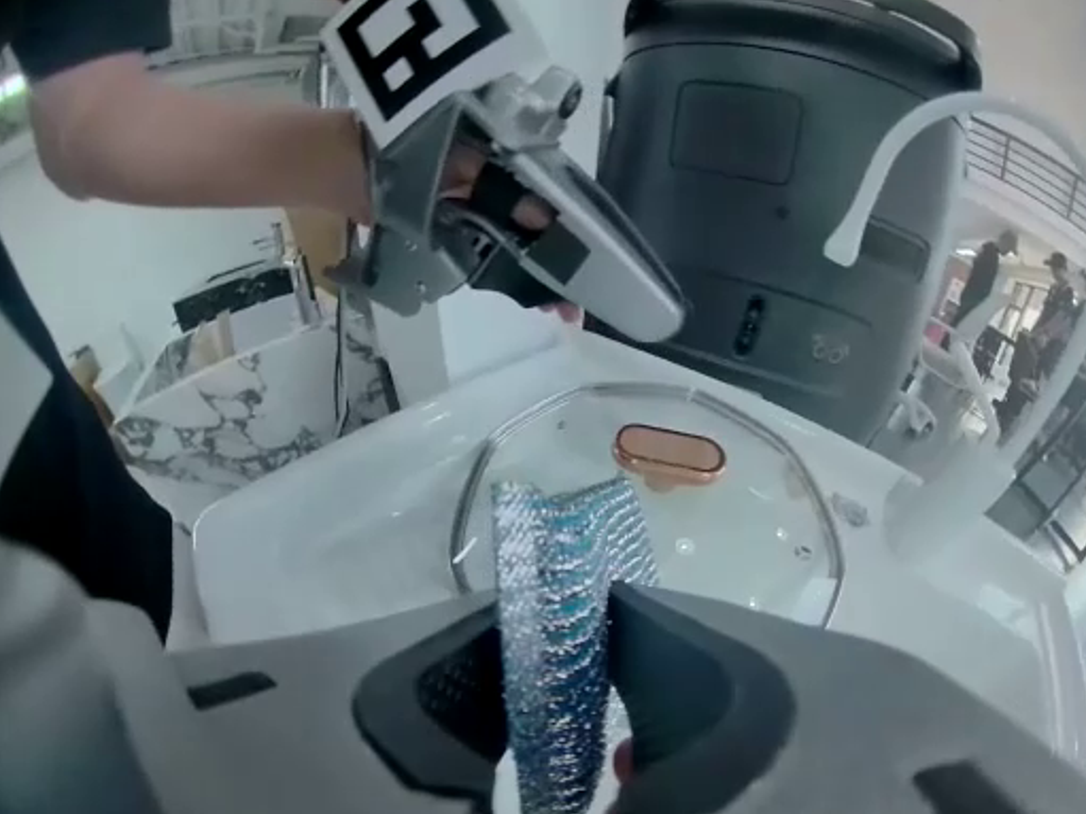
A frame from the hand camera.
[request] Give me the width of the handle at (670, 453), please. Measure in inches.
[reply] approximately 1.5 inches
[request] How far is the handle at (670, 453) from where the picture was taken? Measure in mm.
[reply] approximately 196 millimetres
